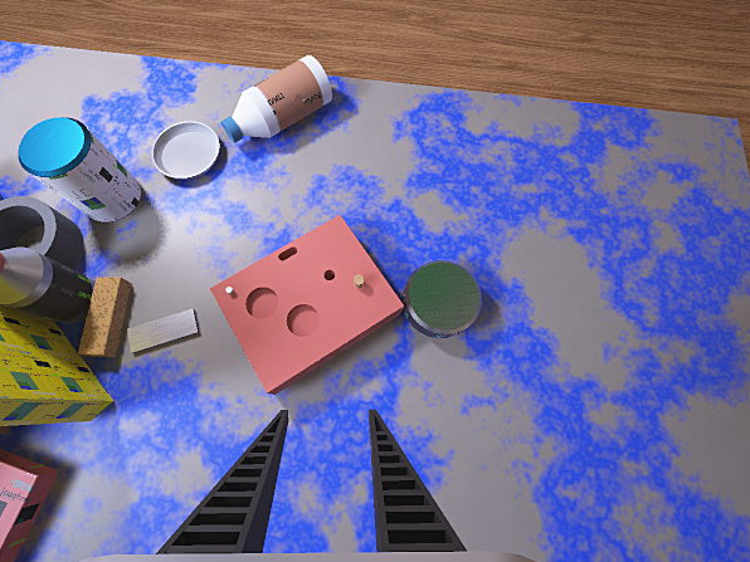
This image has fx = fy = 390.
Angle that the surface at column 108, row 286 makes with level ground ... 0 deg
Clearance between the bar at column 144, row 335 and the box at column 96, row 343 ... 0.9 cm
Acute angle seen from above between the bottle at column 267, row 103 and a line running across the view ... 38 deg
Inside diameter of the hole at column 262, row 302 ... 3.5 cm
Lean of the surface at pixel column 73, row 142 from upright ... 90 deg
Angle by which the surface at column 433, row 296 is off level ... 0 deg
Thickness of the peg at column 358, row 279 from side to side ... 1.1 cm
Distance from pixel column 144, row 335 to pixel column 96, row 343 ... 4.6 cm
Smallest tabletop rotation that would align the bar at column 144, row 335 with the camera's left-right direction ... 19 deg
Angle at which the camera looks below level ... 72 deg
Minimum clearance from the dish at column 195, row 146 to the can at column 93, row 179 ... 3.0 cm
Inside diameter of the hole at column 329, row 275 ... 1.2 cm
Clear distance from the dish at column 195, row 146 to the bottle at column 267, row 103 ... 1.4 cm
